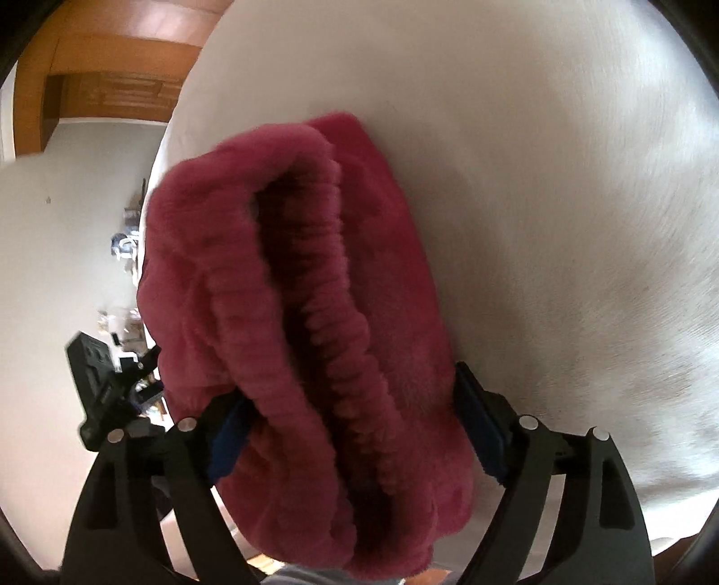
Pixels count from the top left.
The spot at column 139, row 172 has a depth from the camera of 2.342 m.
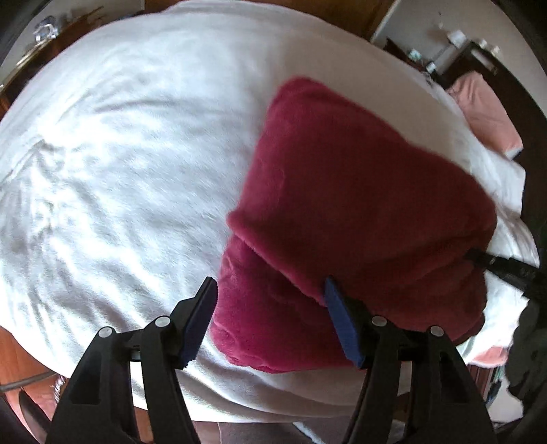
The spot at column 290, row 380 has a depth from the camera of 0.193 m.
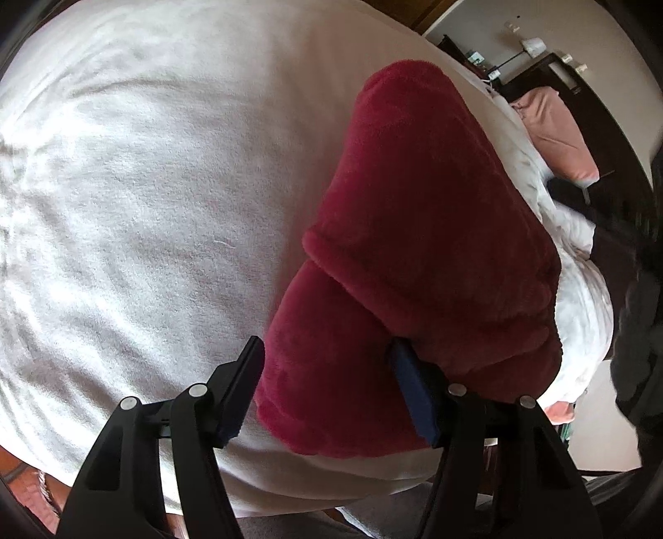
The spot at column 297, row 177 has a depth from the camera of 0.208 m.
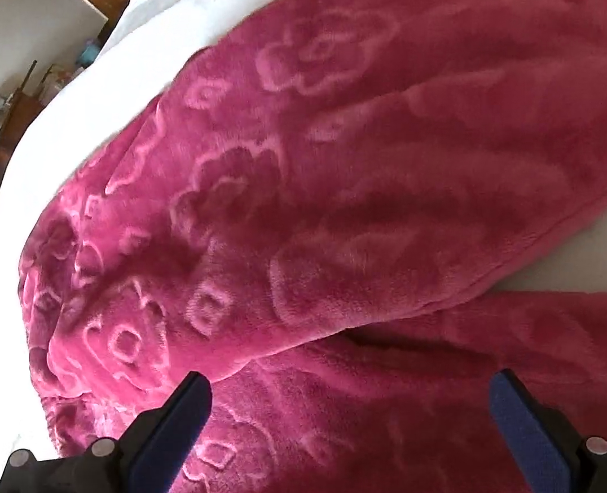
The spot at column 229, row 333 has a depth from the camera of 0.162 m.
